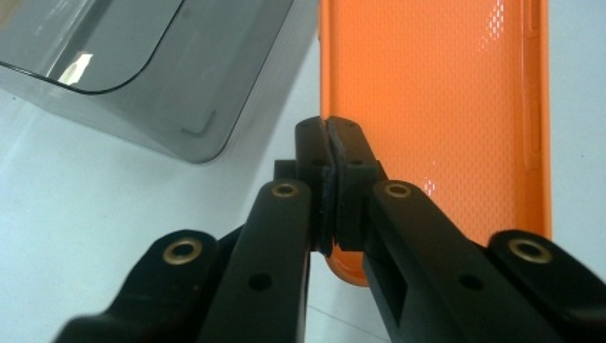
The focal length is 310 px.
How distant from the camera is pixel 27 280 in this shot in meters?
0.200

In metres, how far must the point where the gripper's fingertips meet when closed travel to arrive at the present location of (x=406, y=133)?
0.041

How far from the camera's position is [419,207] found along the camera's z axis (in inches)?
2.80

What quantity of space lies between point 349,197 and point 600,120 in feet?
0.698

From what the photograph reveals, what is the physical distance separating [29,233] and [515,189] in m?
0.285

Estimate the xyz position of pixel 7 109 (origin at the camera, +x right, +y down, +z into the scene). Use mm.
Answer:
(-230, -48, 240)

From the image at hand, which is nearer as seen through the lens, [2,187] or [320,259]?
[320,259]

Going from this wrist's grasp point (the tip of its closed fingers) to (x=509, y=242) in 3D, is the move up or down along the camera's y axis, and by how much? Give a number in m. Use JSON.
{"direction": "down", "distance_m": 0.019}

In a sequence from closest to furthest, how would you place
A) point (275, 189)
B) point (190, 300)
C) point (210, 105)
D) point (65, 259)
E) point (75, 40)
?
point (190, 300), point (275, 189), point (210, 105), point (65, 259), point (75, 40)

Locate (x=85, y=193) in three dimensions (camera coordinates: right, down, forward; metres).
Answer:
(-0.151, 0.015, 0.213)

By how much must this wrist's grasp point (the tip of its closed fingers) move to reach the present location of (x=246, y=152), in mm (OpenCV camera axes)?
(-43, -8, 101)

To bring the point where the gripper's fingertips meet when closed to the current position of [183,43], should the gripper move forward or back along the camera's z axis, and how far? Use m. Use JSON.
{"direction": "forward", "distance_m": 0.025}

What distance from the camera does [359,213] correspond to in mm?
84

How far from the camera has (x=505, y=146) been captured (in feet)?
0.396

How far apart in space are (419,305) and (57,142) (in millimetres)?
269

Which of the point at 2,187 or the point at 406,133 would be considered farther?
the point at 2,187

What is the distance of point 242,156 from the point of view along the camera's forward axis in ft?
0.684

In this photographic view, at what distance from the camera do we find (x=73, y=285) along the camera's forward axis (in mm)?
196

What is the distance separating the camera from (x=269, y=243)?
0.060m

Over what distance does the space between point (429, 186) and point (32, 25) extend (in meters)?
0.335

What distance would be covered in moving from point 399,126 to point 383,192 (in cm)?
5.5

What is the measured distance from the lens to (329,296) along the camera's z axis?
0.179 m

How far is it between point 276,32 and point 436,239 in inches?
8.25

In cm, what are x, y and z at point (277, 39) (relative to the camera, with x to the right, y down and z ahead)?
(-1.9, -9.9, 23.2)

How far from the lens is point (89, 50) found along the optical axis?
0.246 meters

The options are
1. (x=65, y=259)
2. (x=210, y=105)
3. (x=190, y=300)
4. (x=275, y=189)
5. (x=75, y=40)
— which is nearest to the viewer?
(x=190, y=300)

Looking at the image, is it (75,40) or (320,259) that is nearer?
(320,259)
